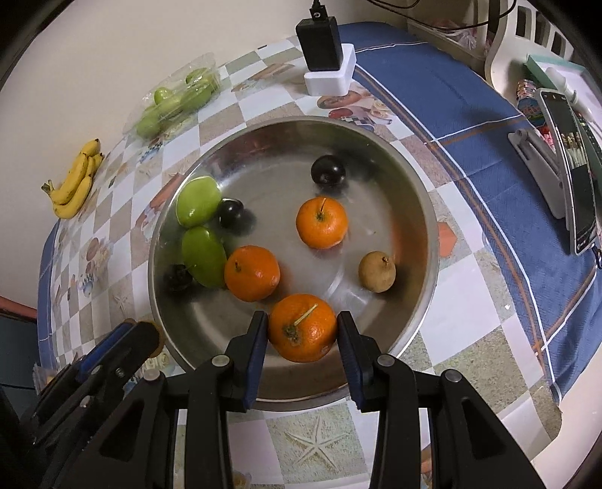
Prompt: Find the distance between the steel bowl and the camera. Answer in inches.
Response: ~5.2 inches

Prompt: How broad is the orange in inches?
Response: ~1.3 inches

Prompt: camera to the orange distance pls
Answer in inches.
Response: ~4.1 inches

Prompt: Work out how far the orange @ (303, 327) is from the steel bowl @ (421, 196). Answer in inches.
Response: ~4.4 inches

